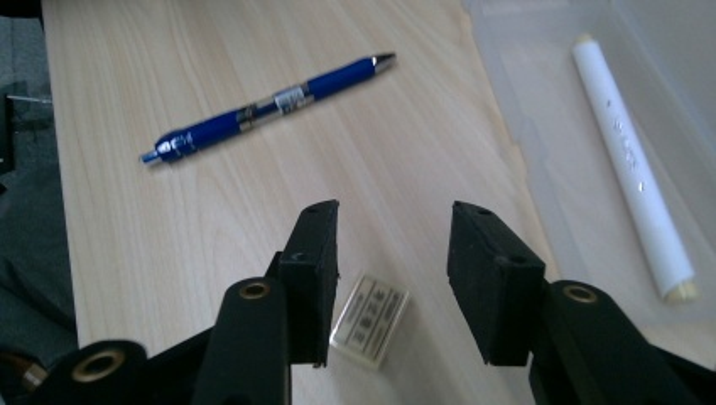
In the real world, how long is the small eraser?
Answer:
3.0 cm
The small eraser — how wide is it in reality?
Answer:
2.1 cm
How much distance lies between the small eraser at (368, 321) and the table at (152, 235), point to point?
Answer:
11.3 cm
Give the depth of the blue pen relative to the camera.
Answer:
19.7 cm
